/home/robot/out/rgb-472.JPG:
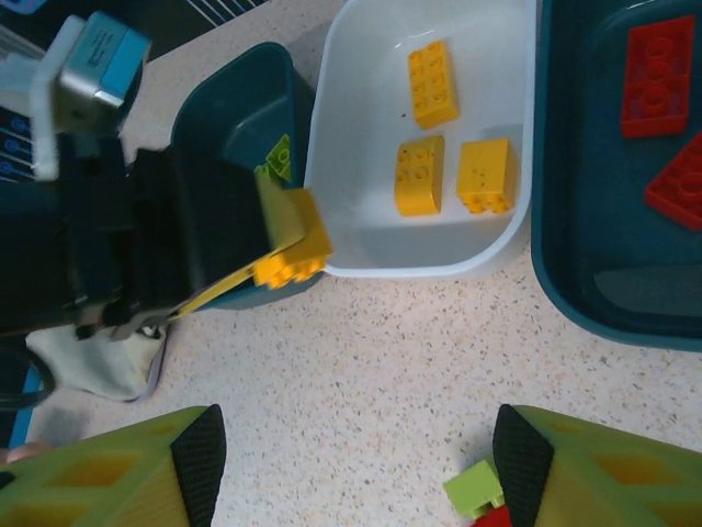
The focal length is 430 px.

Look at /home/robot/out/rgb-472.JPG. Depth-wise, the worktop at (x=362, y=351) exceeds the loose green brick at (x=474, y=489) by four inches.
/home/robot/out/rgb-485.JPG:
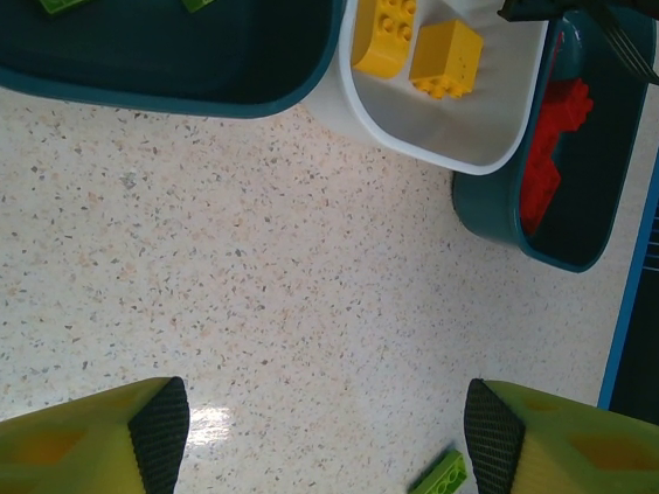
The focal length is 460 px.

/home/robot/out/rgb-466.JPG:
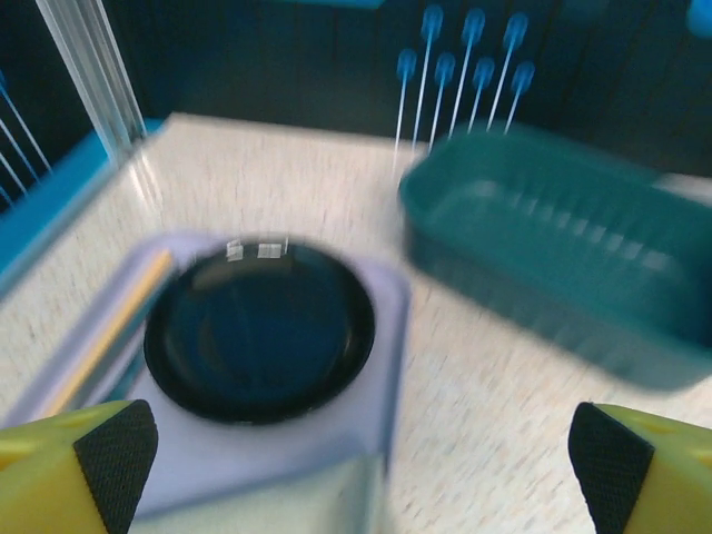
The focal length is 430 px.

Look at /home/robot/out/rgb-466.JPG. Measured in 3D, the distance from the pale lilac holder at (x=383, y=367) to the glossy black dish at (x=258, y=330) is three inches.
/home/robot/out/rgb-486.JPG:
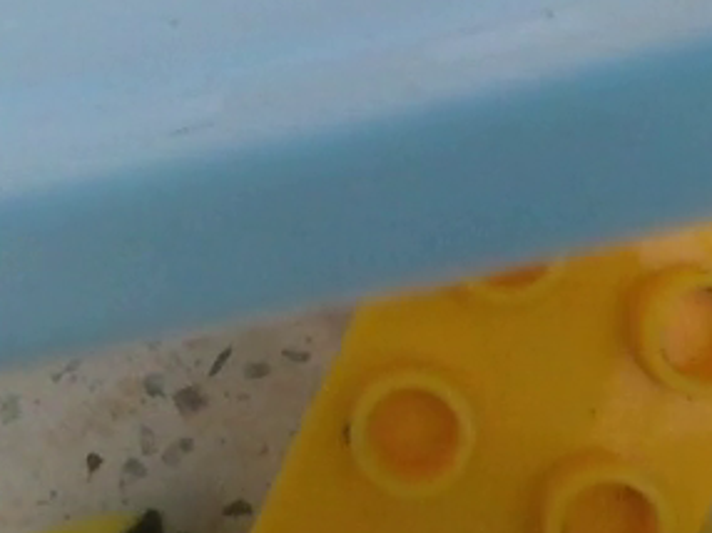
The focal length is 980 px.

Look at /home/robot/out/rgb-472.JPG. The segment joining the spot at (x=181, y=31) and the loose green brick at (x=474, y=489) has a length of twenty-six inches.
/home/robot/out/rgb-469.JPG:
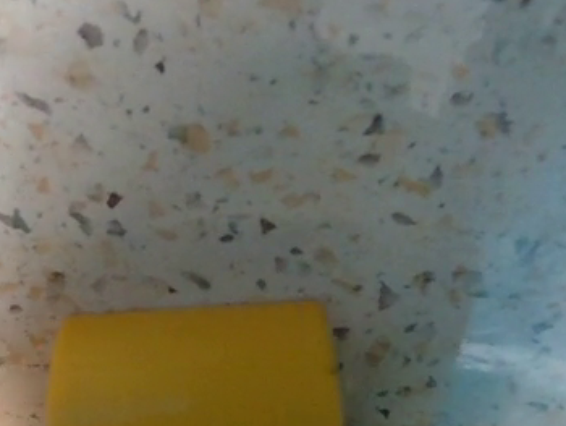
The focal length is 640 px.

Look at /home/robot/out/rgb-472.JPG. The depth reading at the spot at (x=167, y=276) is six inches.
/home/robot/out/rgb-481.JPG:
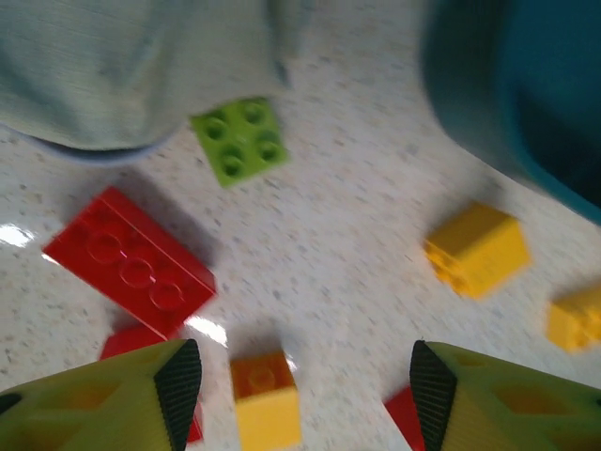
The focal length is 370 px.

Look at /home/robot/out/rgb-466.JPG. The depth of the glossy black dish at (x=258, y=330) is eleven inches.
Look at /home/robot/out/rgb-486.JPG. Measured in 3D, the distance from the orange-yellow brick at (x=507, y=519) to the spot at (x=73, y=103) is two inches.
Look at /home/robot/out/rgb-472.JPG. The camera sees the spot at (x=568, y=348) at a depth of ten inches.
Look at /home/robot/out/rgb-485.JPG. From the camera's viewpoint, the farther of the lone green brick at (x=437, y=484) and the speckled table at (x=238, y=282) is the lone green brick.
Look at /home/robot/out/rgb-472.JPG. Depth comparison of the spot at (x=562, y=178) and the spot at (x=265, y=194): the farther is the spot at (x=562, y=178).
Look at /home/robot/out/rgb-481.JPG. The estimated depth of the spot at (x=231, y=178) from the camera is six inches.
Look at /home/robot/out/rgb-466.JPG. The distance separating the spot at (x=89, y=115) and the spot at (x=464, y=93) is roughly sixteen inches.
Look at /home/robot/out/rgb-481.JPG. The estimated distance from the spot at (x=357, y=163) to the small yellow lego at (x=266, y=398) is five inches.
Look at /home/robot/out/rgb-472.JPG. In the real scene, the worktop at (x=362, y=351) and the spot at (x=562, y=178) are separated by seven inches, point to point.
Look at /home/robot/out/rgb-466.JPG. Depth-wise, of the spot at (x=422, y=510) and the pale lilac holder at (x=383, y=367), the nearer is the spot at (x=422, y=510).
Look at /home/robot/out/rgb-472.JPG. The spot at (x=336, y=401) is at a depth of thirteen inches.
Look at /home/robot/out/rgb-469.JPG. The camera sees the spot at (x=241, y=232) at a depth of three inches.
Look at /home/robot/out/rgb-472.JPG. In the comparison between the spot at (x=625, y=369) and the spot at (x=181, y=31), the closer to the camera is the spot at (x=625, y=369).
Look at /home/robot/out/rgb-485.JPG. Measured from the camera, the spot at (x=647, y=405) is twenty-five inches away.
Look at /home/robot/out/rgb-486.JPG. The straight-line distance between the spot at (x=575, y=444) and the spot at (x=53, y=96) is two inches.
